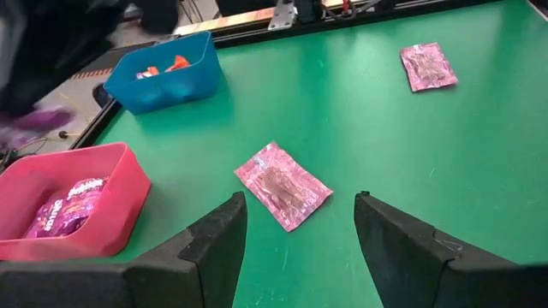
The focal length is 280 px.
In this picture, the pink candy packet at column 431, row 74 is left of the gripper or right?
right
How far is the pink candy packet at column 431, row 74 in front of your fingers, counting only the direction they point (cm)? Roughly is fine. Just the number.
29
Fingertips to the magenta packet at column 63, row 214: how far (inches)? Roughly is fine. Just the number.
15
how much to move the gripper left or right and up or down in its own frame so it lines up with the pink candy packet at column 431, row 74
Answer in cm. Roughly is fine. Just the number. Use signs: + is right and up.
(20, 3)
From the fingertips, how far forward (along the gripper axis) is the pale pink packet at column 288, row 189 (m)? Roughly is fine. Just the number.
0.18
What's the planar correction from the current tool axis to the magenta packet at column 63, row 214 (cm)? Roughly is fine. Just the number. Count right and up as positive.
(-29, -14)
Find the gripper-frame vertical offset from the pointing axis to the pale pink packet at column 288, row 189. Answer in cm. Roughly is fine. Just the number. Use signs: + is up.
-8
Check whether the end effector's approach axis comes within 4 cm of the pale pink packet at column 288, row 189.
nope
